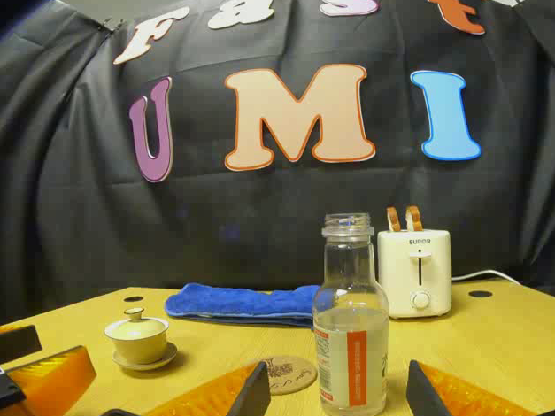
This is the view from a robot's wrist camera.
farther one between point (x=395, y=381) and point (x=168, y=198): Point (x=168, y=198).
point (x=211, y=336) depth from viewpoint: 453 millimeters.
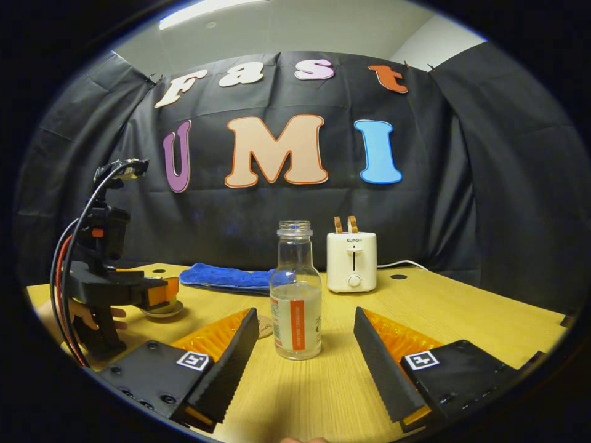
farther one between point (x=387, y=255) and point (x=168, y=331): Point (x=387, y=255).
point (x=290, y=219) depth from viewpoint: 741 millimeters.
